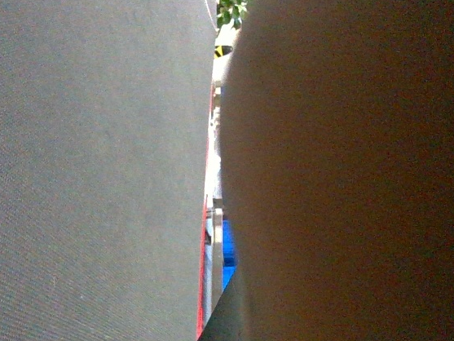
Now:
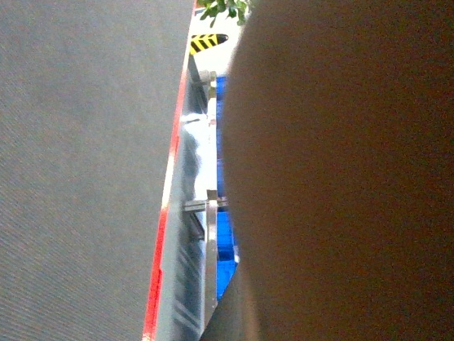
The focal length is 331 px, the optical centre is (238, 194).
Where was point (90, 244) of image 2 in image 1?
[173, 316]
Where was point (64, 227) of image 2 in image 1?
[162, 311]
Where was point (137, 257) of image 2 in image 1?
[194, 313]
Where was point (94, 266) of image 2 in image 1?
[175, 330]
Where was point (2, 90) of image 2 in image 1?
[133, 237]
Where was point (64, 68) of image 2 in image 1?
[154, 197]
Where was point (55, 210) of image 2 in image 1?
[158, 301]
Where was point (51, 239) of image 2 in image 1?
[158, 322]
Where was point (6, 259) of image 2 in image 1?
out of view
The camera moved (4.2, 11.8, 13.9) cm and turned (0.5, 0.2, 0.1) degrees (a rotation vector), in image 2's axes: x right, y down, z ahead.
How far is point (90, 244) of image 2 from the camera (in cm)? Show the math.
Same point in image 1: (173, 316)
Lens distortion: small
Corrected for the turn = (173, 316) rotated by (-0.5, -0.2, -0.1) degrees = (172, 319)
Parallax in x = 172 - 90 = 82 px
Pixels from centre = 172 - 238 = -66 px
Depth = (focal length × move right - pixels from centre × move ahead) / parallax = (331 × 4.2 - (-66) × 13.9) / 82 = (1390.2 - (-917.4)) / 82 = 2307.6 / 82 = 28.1 cm
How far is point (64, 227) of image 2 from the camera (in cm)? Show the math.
Same point in image 1: (162, 311)
Lens distortion: small
Corrected for the turn = (162, 311) rotated by (-0.5, -0.2, -0.1) degrees = (161, 314)
Parallax in x = 161 - 64 = 97 px
Pixels from centre = 161 - 238 = -77 px
Depth = (focal length × move right - pixels from centre × move ahead) / parallax = (331 × 4.2 - (-77) × 13.9) / 97 = (1390.2 - (-1070.3)) / 97 = 2460.5 / 97 = 25.4 cm
